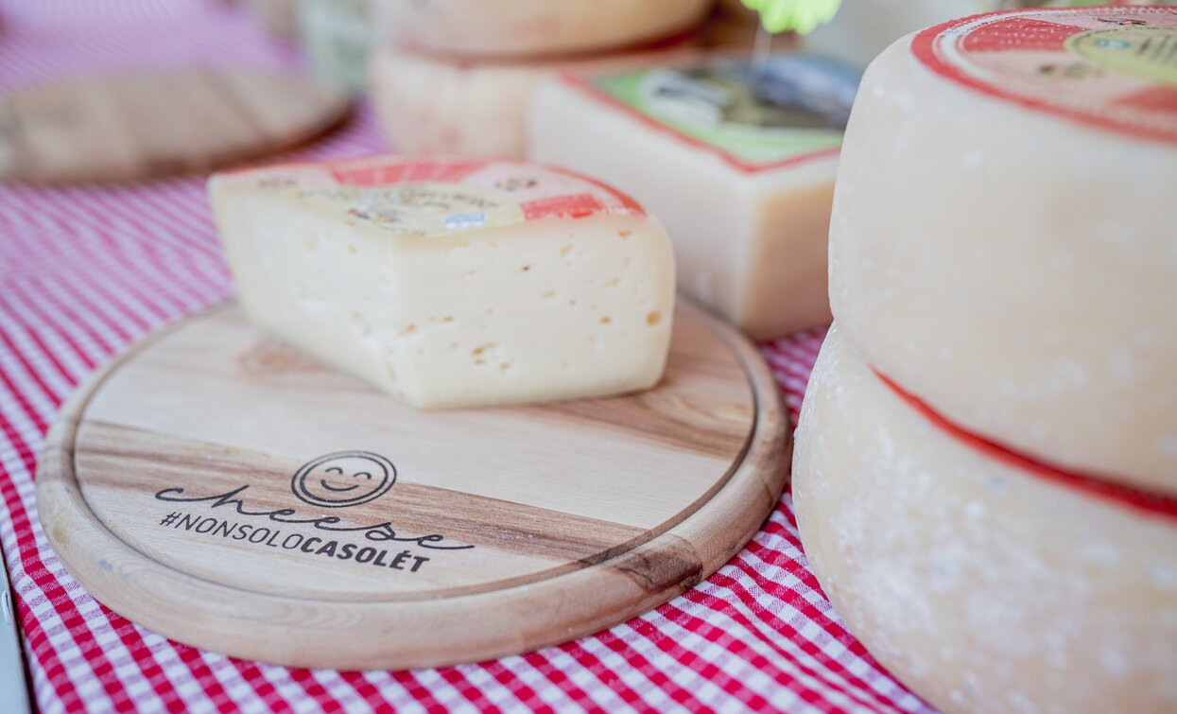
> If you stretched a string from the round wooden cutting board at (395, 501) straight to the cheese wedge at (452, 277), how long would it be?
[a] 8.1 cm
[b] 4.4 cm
[a] 8.1 cm
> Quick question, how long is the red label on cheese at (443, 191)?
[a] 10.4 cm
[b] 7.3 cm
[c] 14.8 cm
[c] 14.8 cm
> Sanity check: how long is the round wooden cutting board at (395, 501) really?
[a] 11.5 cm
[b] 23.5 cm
[b] 23.5 cm
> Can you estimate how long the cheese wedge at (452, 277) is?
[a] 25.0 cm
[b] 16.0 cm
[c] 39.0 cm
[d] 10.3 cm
[b] 16.0 cm
